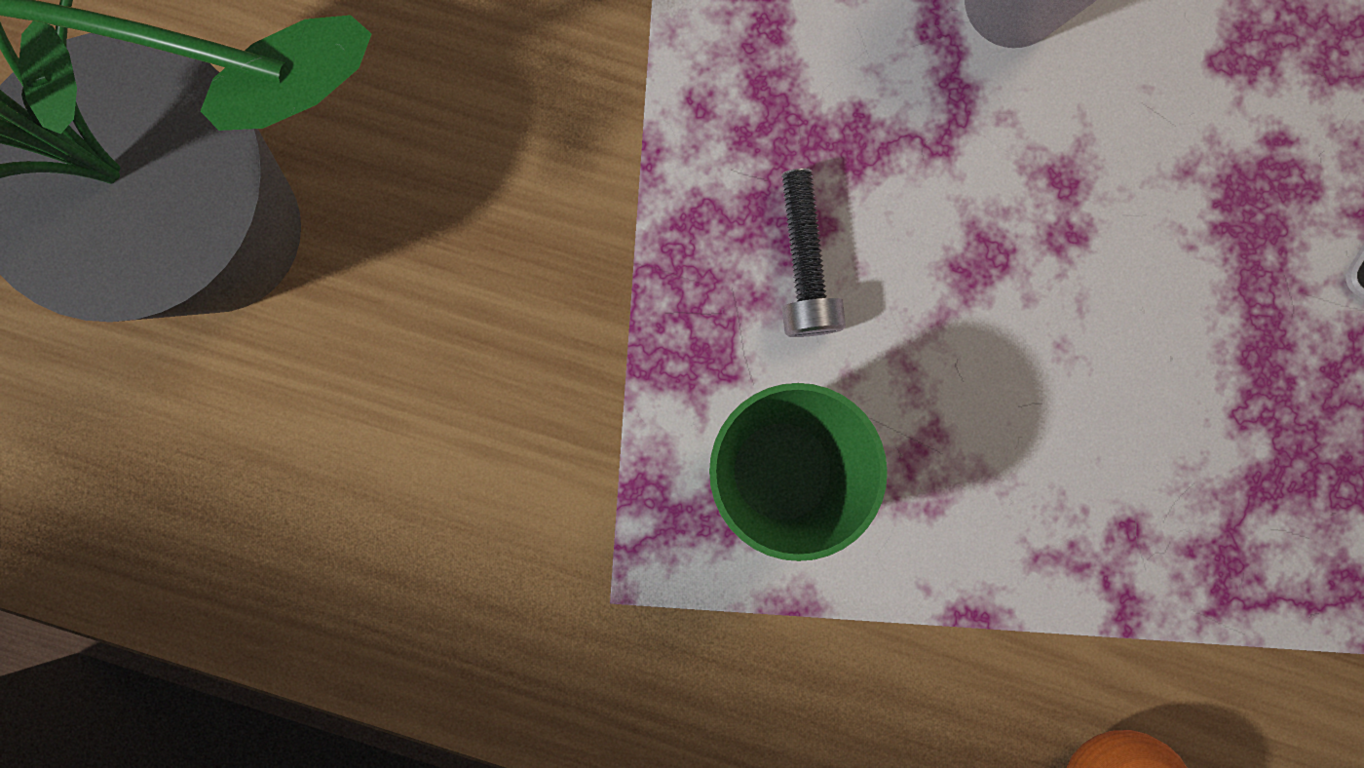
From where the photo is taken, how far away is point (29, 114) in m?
0.42

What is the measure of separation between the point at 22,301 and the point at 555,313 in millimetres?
273

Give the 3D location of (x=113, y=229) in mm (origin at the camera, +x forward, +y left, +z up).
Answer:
(498, 238, 65)

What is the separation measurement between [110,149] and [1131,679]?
0.54 m

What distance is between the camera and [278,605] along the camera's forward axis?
1.959 ft

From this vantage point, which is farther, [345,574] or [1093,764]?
[345,574]

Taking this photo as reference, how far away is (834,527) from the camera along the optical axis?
54.2 cm

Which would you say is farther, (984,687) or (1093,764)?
(984,687)

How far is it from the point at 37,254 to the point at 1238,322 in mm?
565

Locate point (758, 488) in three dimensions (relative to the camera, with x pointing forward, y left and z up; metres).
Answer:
(0.597, -0.038, -0.053)

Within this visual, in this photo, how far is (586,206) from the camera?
61.2cm

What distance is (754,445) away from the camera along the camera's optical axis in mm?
599

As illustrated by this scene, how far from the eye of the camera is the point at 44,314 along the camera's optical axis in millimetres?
608

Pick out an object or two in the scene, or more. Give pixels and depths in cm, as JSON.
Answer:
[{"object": "bolt", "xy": [807, 263], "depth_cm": 58.8}]

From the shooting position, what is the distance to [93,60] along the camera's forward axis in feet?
1.65

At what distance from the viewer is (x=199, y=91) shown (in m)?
0.50

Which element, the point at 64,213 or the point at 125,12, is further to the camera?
the point at 125,12

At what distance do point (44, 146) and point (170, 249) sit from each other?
0.07 meters
